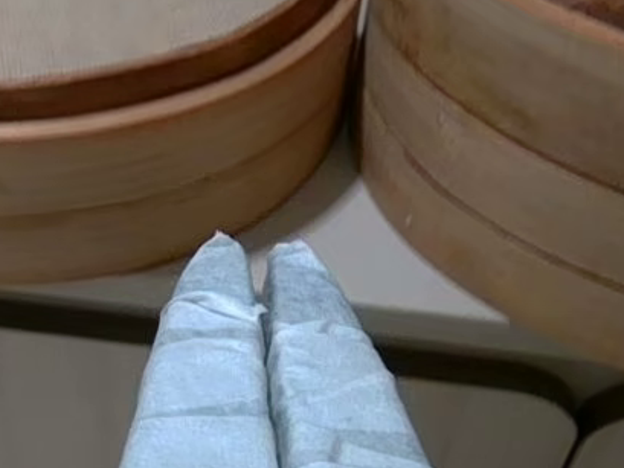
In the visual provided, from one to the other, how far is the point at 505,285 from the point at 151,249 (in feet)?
0.373

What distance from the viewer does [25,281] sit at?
1.046 feet

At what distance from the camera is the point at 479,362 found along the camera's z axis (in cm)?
34.7

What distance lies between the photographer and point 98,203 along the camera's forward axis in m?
0.308

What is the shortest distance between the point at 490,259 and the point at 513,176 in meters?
0.030

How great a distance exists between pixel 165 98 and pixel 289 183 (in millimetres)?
70

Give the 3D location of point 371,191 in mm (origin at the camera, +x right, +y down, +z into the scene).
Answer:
(20, -15, 368)

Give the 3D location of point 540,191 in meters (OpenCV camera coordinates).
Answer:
(0.065, -0.011, 0.302)

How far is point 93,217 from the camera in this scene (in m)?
0.311

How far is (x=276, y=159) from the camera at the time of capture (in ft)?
1.135

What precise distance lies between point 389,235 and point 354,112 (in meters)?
0.058

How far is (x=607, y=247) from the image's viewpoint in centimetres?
29.8

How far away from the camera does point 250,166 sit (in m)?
0.337

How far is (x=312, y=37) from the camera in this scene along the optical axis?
13.27 inches

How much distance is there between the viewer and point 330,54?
0.349 m

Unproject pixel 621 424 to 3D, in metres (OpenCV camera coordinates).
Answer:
(0.103, 0.065, 0.348)
